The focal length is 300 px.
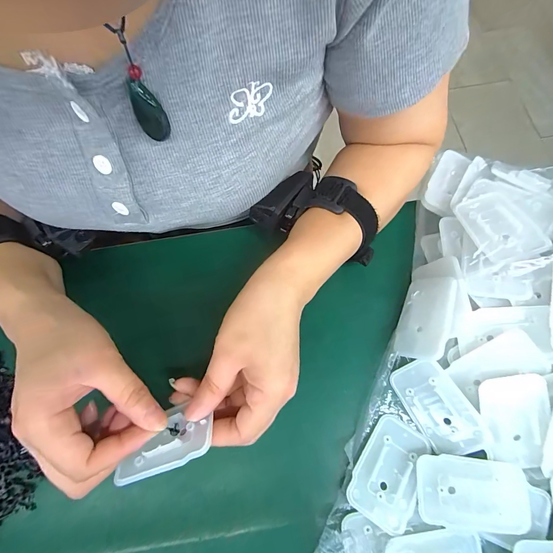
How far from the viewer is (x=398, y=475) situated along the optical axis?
0.22m

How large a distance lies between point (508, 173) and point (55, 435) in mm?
389

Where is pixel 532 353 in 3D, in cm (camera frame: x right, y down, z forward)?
(18.0, 5.4, 21.4)

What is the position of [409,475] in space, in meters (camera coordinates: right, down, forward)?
(0.095, 0.143, 0.218)

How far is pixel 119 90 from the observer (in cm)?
16.0

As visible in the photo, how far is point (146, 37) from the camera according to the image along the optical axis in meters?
0.14

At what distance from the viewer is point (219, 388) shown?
0.20 metres

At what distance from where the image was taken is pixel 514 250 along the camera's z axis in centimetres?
23.0

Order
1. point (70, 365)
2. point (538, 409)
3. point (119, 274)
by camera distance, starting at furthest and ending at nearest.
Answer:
point (119, 274)
point (538, 409)
point (70, 365)

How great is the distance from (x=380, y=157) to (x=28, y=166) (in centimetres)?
25.0

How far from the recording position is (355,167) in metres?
0.26

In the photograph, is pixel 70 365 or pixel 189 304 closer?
pixel 70 365

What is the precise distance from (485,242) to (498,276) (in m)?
0.03

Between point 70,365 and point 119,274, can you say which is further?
point 119,274

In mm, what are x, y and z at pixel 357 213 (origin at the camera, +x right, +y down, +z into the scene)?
(62, -48, 235)

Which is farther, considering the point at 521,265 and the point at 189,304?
the point at 189,304

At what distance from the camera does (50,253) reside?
0.26 meters

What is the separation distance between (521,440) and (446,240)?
157mm

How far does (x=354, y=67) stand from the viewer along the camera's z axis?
0.605ft

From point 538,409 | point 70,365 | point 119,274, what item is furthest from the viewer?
point 119,274

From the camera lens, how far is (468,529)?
206mm

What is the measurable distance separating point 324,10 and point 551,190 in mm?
248

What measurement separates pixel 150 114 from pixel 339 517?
11.37 inches
